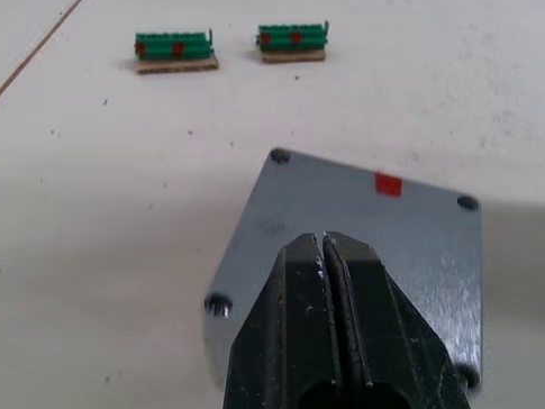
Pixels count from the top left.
Query: Pixel (464, 41) — depth? [mm] Answer in JSON.
Result: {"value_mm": 341}
Query: Pixel (365, 205) — depth? [mm] Answer in JSON.
Result: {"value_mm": 146}
Query: The flat grey lid seen at (369, 229) — depth? [mm] Answer in JSON.
Result: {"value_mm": 140}
Query: Pixel (464, 162) — depth? [mm] Answer in JSON.
Result: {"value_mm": 248}
Query: Pixel (411, 267) — depth? [mm] Answer in JSON.
Result: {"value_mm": 130}
Query: Pixel (150, 185) — depth? [mm] Answer in JSON.
Result: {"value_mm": 223}
Query: Which is closer to the camera if you compare pixel (464, 291) and pixel (382, 294)? Answer in JSON.
Result: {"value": "pixel (382, 294)"}
Query: What's the distance between pixel (464, 162) and the flat grey lid seen at (369, 229)? [mm] Answer in JSON.
Result: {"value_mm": 137}
